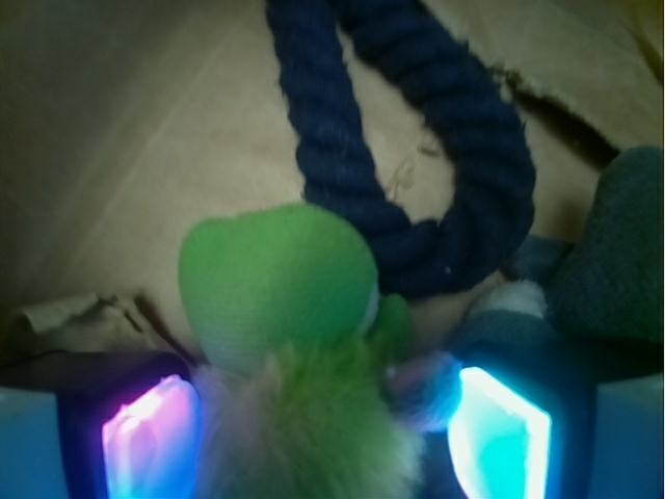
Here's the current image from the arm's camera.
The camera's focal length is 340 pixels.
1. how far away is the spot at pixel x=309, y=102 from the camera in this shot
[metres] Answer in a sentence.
Its depth is about 0.082m.
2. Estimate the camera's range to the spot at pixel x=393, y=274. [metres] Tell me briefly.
Somewhere near 0.080m.
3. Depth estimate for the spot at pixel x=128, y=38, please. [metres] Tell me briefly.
0.089m, roughly.
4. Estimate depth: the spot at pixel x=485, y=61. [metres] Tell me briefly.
Somewhere near 0.094m.
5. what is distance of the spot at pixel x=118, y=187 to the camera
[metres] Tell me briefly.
Approximately 0.087m.
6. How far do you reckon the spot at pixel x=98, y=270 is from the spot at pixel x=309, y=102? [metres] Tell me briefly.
~0.067m
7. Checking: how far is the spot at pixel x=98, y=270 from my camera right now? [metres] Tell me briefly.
0.084m.
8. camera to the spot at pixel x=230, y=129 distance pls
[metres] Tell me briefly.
Depth: 0.091m.
